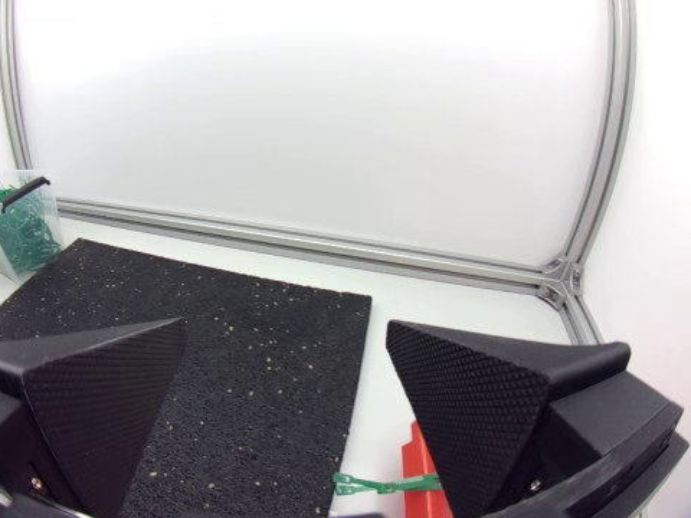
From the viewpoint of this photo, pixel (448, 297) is 52.1 centimeters away.
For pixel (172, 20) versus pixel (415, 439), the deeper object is pixel (172, 20).
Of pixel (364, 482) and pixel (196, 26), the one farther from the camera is pixel (196, 26).
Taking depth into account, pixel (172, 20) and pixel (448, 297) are 66.4 centimeters apart.
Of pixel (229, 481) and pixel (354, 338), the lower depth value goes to pixel (229, 481).
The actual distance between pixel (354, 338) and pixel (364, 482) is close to 21.4 centimeters.
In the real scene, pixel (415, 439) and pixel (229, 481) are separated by 17.2 centimeters, point to point.
